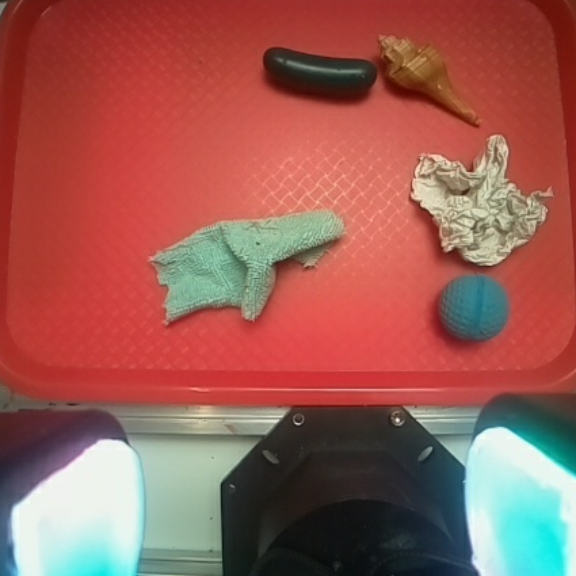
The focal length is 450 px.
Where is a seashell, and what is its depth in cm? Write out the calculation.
Position in the image: (423, 73)
Endpoints: (422, 94), (441, 57)
Apparent span = sqrt((441 - 422)**2 + (94 - 57)**2) = 42 px
True span ~ 2.4 cm
Depth = focal length * true span / apparent span = 450 * 2.4 / 42 = 25.7 cm
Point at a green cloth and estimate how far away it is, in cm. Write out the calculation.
Position in the image: (245, 264)
Endpoints: (244, 222), (256, 317)
Apparent span = sqrt((256 - 244)**2 + (317 - 222)**2) = 96 px
True span ~ 5.8 cm
Depth = focal length * true span / apparent span = 450 * 5.8 / 96 = 27.2 cm
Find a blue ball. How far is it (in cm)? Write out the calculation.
Position in the image: (473, 308)
Endpoints: (439, 307), (508, 307)
Apparent span = 508 - 439 = 69 px
True span ~ 4.0 cm
Depth = focal length * true span / apparent span = 450 * 4.0 / 69 = 26.1 cm
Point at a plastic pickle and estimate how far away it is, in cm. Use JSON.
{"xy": [319, 72], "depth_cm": 27.8}
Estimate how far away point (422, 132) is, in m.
0.29
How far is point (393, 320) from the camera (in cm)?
27.8
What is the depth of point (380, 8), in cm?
29.6
